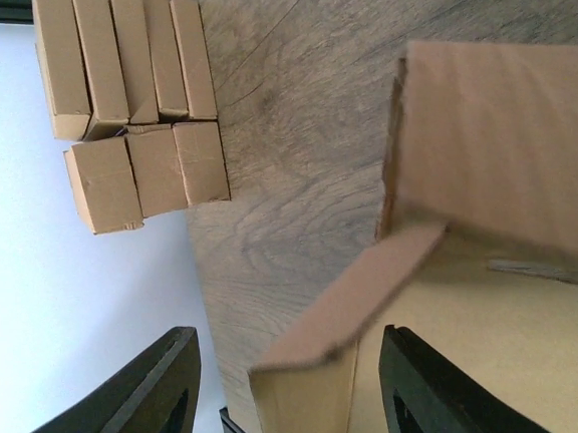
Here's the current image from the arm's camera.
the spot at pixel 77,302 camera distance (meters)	0.607
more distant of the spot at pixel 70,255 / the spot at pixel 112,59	spot at pixel 70,255
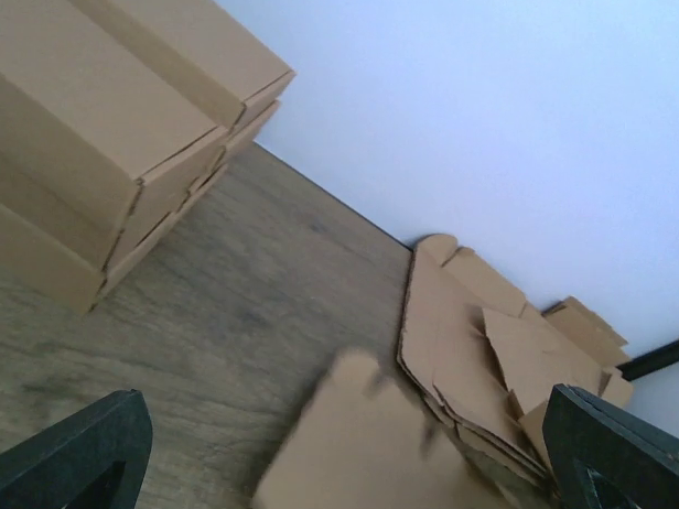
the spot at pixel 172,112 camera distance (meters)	0.278
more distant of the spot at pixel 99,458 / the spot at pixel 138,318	spot at pixel 138,318
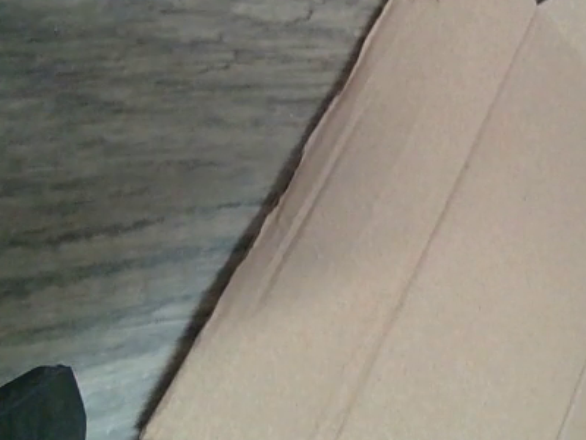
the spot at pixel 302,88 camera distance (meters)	0.150
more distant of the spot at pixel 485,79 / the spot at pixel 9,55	spot at pixel 485,79
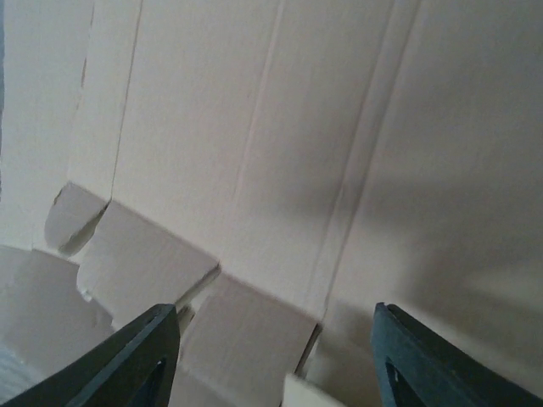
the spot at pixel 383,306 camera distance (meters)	0.093
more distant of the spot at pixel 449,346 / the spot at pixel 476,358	spot at pixel 476,358
